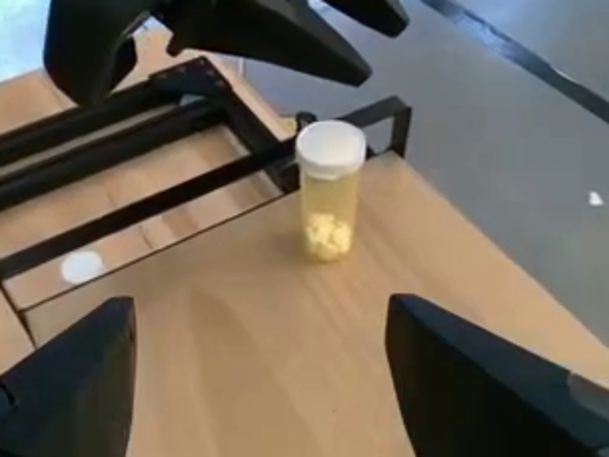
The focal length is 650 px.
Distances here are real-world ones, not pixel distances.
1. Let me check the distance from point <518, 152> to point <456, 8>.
about 0.70 m
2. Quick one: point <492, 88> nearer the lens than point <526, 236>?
no
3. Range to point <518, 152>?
about 1.78 m
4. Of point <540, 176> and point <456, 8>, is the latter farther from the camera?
yes
